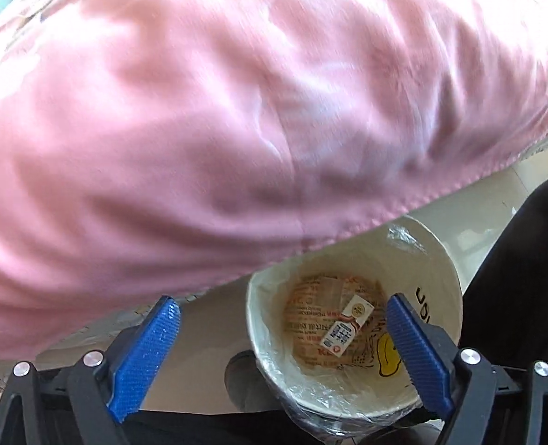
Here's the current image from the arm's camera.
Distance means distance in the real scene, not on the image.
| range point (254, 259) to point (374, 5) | 16 cm |
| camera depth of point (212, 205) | 12 cm |
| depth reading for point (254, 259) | 18 cm |
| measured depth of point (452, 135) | 16 cm |
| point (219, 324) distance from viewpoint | 59 cm |
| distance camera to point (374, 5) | 11 cm |
